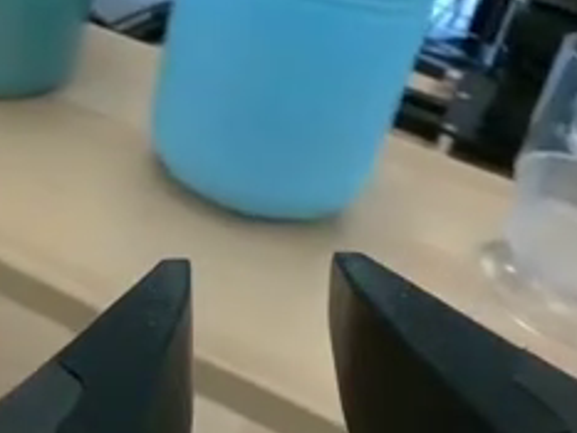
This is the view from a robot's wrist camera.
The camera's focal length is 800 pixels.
**depth of the spot at x=256, y=25
Give it in cm. Digits only.**
24.2

**What's the camera's distance to the spot at x=38, y=117 in cm? Digits only.**
30.2

**i need the depth for the spot at x=347, y=231
Give it in cm. Digits only.**
29.3

**What distance is the spot at x=476, y=233 from the camera at in cm? Digits only.**
31.9

**Guess how far the spot at x=444, y=179 is from the lens. Give it in cm. Digits only.**
35.6

**Find the real distance, not the image one, between the spot at x=38, y=117 and the spot at x=444, y=176. Give it in cm. Digits only.**
17.4

**Checking: how far is the spot at x=179, y=8 from my camera right now in cm? Digits only.**
26.3

**In this picture, how far from the camera is the spot at x=444, y=176 in cm? Digits only.**
35.8

